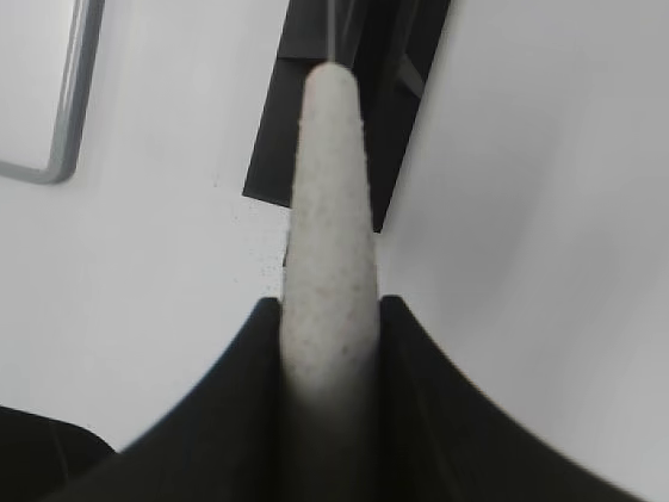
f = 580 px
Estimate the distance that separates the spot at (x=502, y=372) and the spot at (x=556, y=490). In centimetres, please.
29.7
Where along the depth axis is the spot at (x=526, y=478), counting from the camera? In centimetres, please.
6.4
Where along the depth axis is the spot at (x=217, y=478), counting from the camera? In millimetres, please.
65
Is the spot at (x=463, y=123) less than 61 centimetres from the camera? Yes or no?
yes
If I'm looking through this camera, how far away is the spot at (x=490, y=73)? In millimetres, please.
299
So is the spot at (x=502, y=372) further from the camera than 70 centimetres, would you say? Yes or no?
no
